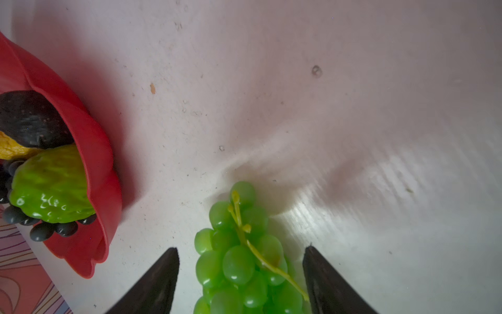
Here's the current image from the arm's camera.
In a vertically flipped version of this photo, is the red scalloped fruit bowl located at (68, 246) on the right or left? Left
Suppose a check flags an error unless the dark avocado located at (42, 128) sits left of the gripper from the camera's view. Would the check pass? Yes
